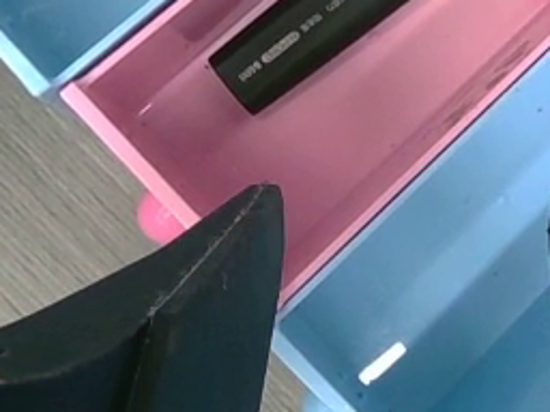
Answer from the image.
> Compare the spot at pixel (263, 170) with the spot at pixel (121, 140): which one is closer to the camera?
spot at pixel (121, 140)
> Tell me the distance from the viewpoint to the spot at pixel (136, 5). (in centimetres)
27.9
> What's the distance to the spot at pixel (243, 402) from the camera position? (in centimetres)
12.5
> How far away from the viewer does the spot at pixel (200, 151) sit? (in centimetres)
28.1
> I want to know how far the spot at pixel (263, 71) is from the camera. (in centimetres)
26.8
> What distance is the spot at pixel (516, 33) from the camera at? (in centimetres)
28.5
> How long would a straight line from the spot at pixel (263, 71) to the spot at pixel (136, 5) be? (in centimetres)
4.8
